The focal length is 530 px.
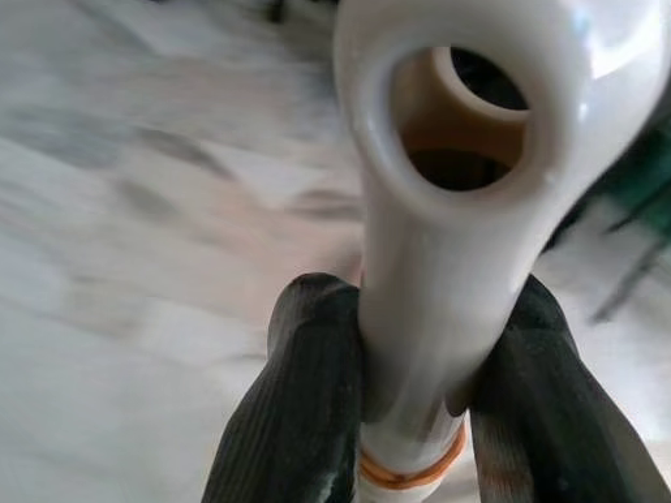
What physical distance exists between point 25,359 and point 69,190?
31.8 cm

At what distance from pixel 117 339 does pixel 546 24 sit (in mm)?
866

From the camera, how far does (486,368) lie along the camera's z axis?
0.259 feet

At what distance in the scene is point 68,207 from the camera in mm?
957

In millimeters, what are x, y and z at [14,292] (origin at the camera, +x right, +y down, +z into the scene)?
(-491, 64, 845)

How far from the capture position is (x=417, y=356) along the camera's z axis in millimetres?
72

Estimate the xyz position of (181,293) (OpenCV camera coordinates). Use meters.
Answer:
(-0.260, 0.073, 0.919)

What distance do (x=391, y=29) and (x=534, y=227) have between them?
0.040 meters

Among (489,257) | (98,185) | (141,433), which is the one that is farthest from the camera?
(98,185)

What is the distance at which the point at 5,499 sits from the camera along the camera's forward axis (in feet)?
2.539

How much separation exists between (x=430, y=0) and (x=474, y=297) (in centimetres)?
4.4

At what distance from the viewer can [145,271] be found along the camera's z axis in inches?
36.35

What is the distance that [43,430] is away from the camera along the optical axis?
787 millimetres

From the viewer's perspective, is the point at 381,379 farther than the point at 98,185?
No

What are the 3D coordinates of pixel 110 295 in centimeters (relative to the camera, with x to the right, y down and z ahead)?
(-36.2, 7.1, 87.9)

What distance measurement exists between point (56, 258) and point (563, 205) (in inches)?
37.57

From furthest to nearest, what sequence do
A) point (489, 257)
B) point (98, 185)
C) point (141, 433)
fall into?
1. point (98, 185)
2. point (141, 433)
3. point (489, 257)

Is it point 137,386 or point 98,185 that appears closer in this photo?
point 137,386

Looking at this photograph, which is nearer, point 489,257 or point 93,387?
point 489,257

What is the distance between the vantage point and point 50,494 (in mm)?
775

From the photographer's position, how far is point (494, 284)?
6.6cm

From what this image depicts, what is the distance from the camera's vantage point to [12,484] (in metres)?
0.777

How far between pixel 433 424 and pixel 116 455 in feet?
2.680
